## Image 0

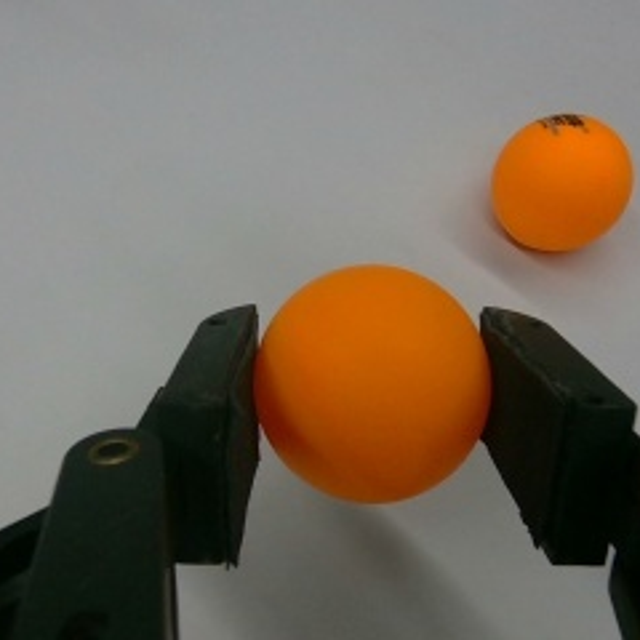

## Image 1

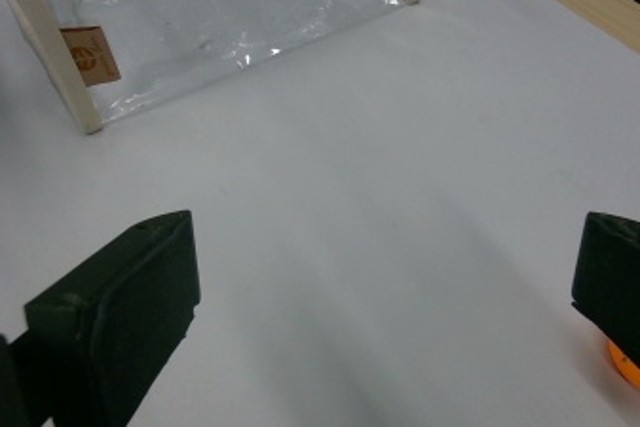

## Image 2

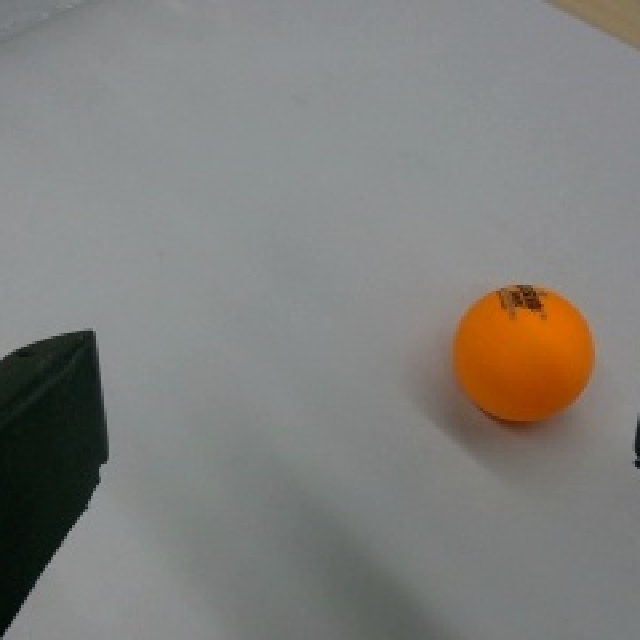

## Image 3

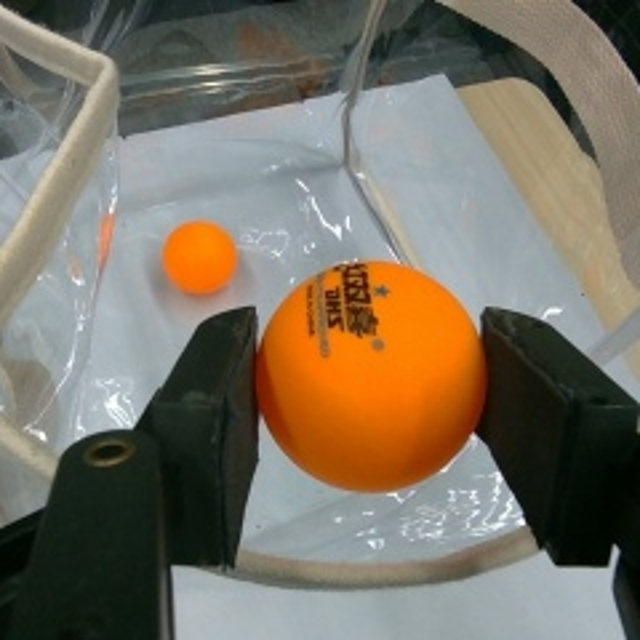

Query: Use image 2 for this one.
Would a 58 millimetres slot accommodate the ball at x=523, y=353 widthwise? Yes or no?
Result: Yes
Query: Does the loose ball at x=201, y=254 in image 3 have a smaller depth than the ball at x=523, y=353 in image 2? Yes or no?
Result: No
